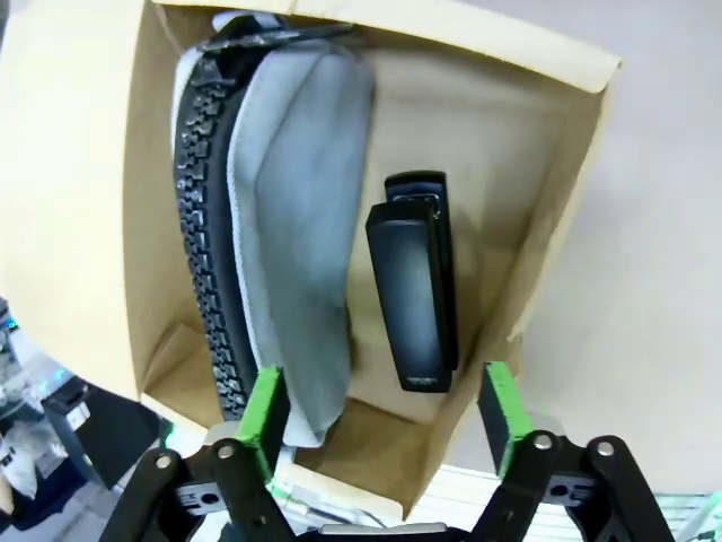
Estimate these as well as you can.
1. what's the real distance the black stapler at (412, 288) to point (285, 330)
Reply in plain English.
Looks like 6.0 cm.
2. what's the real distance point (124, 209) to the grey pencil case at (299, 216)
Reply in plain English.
Looks like 8.9 cm.
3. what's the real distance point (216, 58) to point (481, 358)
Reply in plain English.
Looks like 18.1 cm.
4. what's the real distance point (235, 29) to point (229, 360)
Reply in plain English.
Looks like 13.2 cm.
